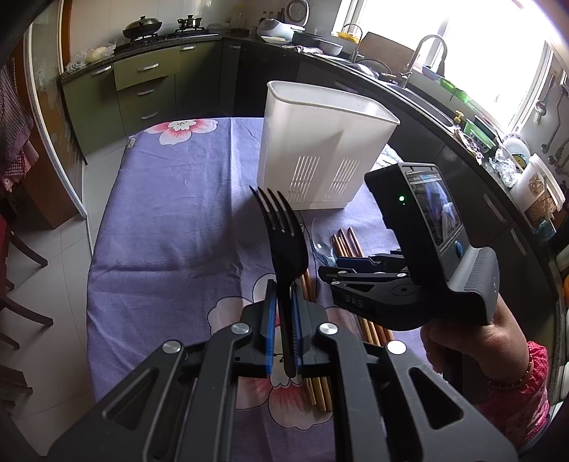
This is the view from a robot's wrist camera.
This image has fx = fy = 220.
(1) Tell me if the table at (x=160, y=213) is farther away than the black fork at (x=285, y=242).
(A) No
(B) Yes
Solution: B
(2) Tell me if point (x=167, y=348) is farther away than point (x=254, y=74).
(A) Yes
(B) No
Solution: B
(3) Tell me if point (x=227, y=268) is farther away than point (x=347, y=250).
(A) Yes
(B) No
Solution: B
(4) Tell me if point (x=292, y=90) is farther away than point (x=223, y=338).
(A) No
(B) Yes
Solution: B
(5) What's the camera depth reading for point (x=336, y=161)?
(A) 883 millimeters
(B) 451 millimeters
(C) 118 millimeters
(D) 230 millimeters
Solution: D
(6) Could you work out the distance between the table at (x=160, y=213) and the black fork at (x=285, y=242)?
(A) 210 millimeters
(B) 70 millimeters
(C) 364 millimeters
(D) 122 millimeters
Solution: A
